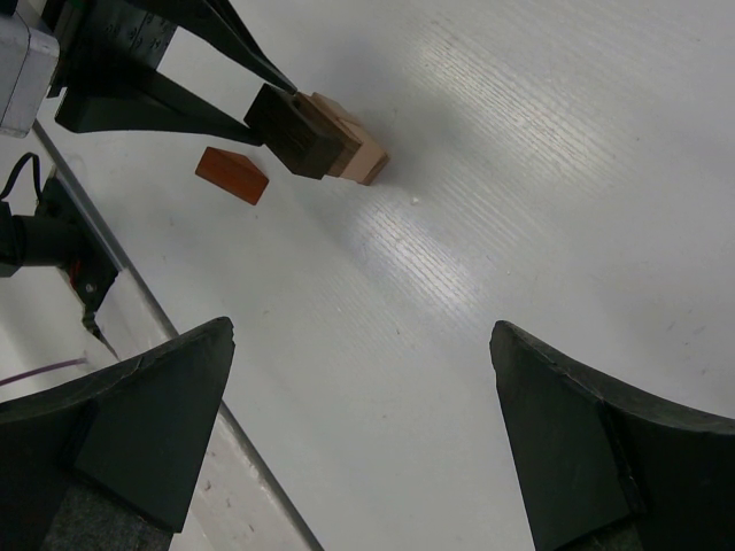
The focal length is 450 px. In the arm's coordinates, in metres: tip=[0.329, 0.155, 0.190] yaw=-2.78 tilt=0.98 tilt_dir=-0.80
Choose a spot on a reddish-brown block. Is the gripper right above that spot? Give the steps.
Reddish-brown block: at (231, 171)
Spot straight below the gripper: (508, 298)
Error right in the image ≈ -0.235 m
Error up in the image ≈ 0.106 m
Image right, in the arm's axes = (cos(yaw), sin(yaw)) = (cos(-2.78), sin(-2.78)) = (-0.935, -0.354)
Image up, in the arm's axes = (-sin(yaw), cos(yaw)) = (0.354, -0.935)
Move = error right × image right + error up × image up = -0.235 × (-0.935, -0.354) + 0.106 × (0.354, -0.935) = (0.257, -0.016) m
Goal = tip + move = (0.329, 0.155) + (0.257, -0.016) = (0.586, 0.139) m
Distance to move = √(0.257² + (-0.016)²) = 0.257 m
Lined up (within 0.02 m)? 0.257 ≥ 0.02, so no
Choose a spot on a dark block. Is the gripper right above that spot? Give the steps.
Dark block: at (304, 146)
Spot straight below the gripper: (508, 298)
Error right in the image ≈ -0.099 m
Error up in the image ≈ 0.095 m
Image right, in the arm's axes = (cos(yaw), sin(yaw)) = (cos(-2.78), sin(-2.78)) = (-0.935, -0.354)
Image up, in the arm's axes = (-sin(yaw), cos(yaw)) = (0.354, -0.935)
Move = error right × image right + error up × image up = -0.099 × (-0.935, -0.354) + 0.095 × (0.354, -0.935) = (0.126, -0.054) m
Goal = tip + move = (0.329, 0.155) + (0.126, -0.054) = (0.455, 0.101) m
Distance to move = √(0.126² + (-0.054)²) = 0.137 m
Lined up (within 0.02 m)? 0.137 ≥ 0.02, so no
